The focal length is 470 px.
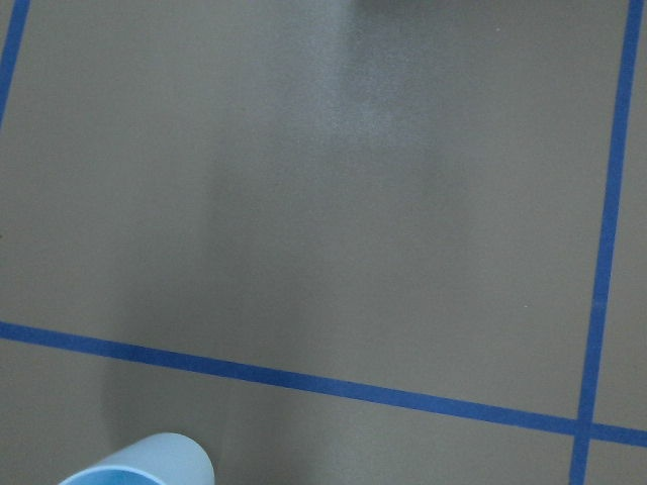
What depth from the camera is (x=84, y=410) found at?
0.954 ft

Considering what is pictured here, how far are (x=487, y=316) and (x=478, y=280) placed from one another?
2.3 centimetres

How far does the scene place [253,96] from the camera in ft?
0.99

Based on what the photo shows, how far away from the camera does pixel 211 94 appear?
30.3 centimetres

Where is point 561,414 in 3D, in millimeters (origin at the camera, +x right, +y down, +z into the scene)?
(148, 108, 289)

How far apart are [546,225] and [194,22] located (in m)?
0.26

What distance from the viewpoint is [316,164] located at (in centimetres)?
30.0

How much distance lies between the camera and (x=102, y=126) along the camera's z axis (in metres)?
0.30

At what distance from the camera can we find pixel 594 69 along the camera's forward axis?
0.992 ft

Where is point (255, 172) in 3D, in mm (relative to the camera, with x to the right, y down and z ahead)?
(-44, -44, 300)

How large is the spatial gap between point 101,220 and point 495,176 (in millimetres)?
254

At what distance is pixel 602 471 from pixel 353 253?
20.5 centimetres

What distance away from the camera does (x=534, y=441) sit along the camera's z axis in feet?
0.95

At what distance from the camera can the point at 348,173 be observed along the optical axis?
29.9cm

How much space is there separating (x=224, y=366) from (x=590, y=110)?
286 mm

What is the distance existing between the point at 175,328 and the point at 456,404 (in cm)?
18.2

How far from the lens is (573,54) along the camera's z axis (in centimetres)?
30.3

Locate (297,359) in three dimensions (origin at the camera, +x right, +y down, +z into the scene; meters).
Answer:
(-0.016, 0.074, 0.292)
